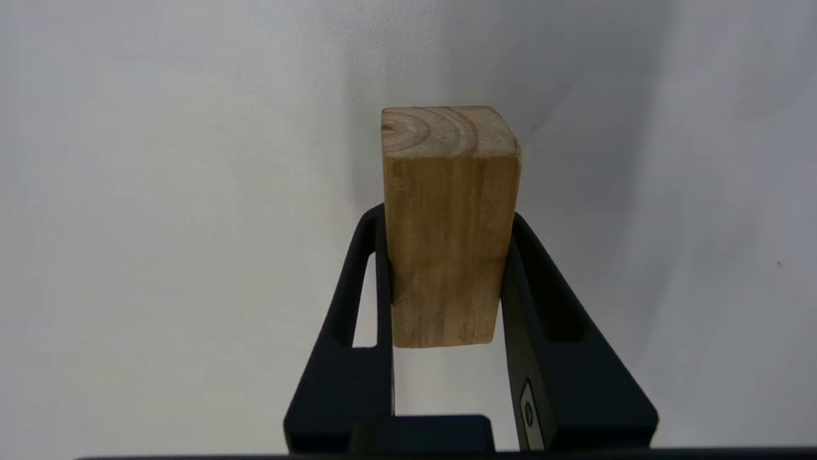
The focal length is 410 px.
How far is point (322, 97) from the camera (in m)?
0.127
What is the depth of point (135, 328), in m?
0.191
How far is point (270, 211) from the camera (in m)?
0.150
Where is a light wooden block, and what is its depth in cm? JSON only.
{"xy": [452, 158], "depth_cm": 8.6}
